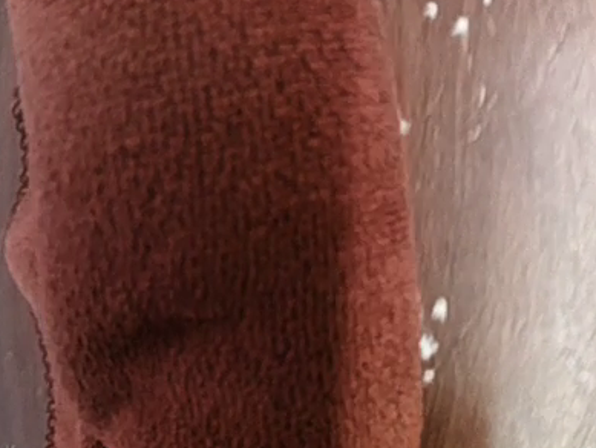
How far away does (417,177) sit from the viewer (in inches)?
4.04

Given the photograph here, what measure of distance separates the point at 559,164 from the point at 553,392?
0.05 meters

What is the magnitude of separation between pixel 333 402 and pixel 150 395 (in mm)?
23

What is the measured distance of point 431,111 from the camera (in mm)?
102

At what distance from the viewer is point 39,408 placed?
12.5cm

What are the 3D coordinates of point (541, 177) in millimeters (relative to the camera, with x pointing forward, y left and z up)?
(97, -50, 9)

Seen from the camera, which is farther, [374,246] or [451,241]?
[451,241]

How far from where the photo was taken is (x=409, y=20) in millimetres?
103

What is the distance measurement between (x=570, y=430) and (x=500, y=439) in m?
0.02

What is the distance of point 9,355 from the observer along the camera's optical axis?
0.13 m

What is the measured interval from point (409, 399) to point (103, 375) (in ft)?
0.13

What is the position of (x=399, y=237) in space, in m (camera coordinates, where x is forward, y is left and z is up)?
(0.063, -0.013, -0.002)

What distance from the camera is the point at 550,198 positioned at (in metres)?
0.10

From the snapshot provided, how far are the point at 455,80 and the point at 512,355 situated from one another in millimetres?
58

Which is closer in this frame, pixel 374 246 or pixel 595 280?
pixel 374 246

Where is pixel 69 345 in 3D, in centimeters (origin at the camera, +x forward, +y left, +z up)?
(6.1, 2.9, -1.6)

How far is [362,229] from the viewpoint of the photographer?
60 mm

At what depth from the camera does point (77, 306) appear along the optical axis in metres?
0.06

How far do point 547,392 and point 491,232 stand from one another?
36mm

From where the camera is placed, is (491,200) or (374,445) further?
(491,200)

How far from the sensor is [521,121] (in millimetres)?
98
